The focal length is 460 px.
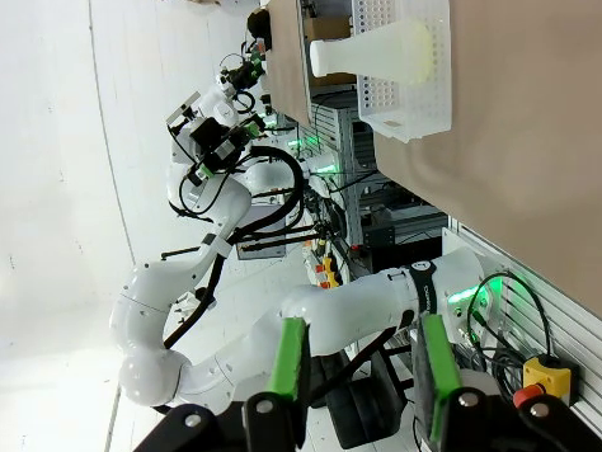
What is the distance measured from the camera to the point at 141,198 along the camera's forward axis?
13.460 ft

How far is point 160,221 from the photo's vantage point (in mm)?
4216

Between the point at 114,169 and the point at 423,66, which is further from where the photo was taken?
the point at 114,169

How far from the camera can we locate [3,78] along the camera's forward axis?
343.1 cm

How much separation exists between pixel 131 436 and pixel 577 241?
3.445m

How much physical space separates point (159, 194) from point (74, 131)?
1000 mm

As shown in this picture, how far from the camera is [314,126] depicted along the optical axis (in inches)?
82.15

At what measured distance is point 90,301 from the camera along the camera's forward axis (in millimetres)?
4253

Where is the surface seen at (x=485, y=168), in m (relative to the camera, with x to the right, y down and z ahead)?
(0.236, -0.075, 0.553)

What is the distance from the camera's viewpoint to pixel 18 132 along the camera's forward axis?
3.620 metres

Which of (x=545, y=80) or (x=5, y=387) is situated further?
(x=5, y=387)

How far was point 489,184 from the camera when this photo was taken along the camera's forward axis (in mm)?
551

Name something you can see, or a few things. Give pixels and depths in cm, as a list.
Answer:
- flask (375,47): 59.9 cm

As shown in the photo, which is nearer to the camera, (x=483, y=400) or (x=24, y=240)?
(x=483, y=400)

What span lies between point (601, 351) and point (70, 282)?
4534 mm

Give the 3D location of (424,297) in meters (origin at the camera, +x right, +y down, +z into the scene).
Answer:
(0.229, 0.134, 0.827)

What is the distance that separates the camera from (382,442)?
8.912 feet

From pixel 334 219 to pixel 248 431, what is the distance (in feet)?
6.671
